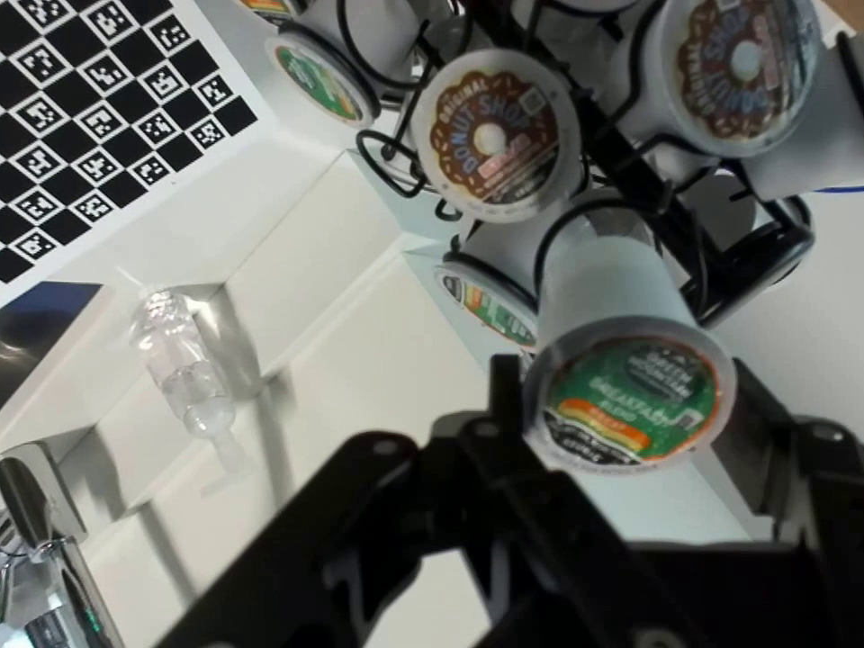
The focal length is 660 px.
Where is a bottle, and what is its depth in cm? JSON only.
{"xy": [166, 334], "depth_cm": 59.9}
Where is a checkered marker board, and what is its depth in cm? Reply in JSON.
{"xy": [75, 97], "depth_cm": 34.5}
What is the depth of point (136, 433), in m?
0.691
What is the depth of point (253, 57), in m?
0.411
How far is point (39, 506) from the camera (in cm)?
65.0
